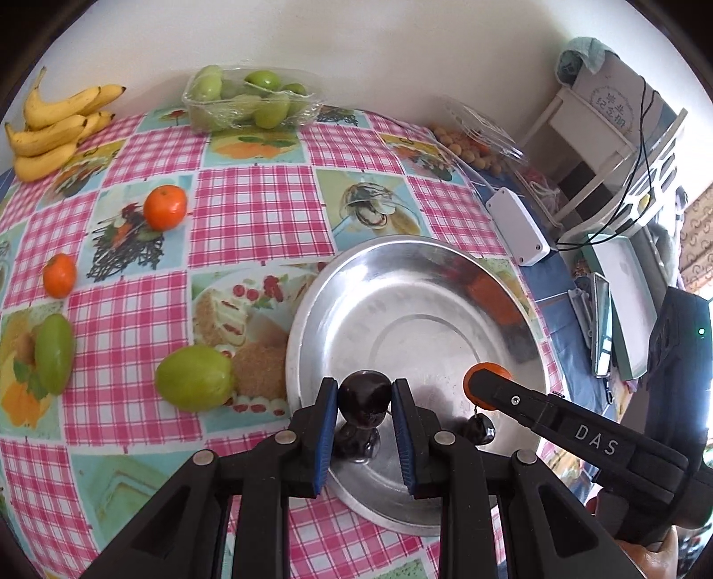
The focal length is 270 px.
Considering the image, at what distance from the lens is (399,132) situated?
1.276ft

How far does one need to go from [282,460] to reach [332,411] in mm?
36

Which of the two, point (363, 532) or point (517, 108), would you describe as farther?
point (517, 108)

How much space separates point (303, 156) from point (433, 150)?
250mm

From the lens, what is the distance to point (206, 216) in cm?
20.4

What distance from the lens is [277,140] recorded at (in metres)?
0.27

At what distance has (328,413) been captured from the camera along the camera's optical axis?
95 mm

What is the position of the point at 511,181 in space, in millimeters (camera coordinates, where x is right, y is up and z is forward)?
(324, 286, 478)

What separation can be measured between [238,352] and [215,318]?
30 mm

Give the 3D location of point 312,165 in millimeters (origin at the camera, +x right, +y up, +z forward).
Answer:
(-55, 167, 270)

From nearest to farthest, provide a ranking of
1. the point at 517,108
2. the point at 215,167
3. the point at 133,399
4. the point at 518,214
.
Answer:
1. the point at 133,399
2. the point at 215,167
3. the point at 518,214
4. the point at 517,108

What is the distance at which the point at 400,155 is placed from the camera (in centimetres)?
34.0

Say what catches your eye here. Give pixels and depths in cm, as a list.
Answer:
- white box (517, 225): 32.7 cm
- dark plum (364, 396): 11.8 cm
- steel bowl (401, 267): 23.3 cm

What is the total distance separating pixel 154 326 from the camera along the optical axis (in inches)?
6.08

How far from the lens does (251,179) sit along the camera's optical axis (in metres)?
0.23

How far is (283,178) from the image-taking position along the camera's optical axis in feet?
0.82

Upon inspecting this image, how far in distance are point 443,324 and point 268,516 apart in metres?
0.22

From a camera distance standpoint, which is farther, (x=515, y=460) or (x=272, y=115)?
(x=272, y=115)
